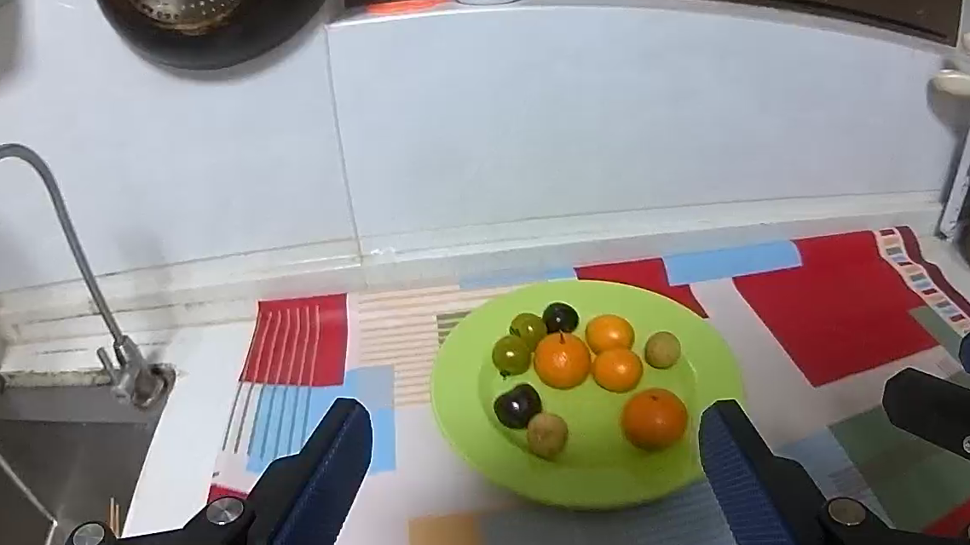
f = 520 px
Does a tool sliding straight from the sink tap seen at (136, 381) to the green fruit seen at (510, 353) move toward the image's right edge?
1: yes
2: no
1
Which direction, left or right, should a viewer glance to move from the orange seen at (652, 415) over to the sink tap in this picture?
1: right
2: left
2
